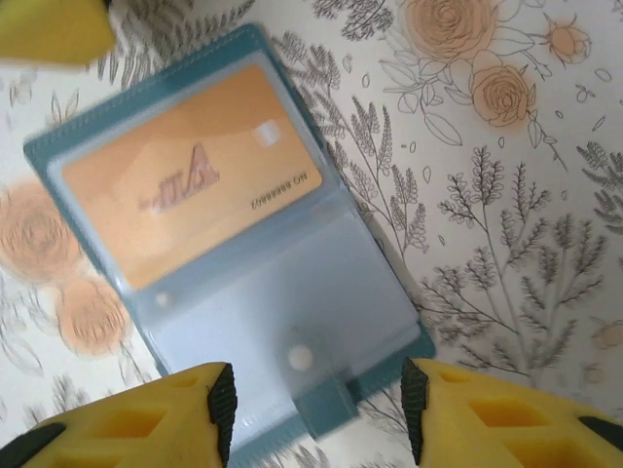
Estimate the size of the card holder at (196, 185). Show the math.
Real size ≈ 16.1 cm
Edge pixels: (138, 83), (336, 426)
Size in the image = sqrt((336 - 138)^2 + (426 - 83)^2) = 396 px
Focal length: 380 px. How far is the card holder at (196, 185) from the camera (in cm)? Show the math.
Depth = focal length * real size / size in the image = 380 * 16.1 / 396 = 15.4 cm
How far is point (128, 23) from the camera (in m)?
0.15
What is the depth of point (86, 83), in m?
0.15
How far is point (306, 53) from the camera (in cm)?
15.9
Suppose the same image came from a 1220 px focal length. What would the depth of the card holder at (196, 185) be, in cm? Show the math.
Depth = focal length * real size / size in the image = 1220 * 16.1 / 396 = 49.6 cm
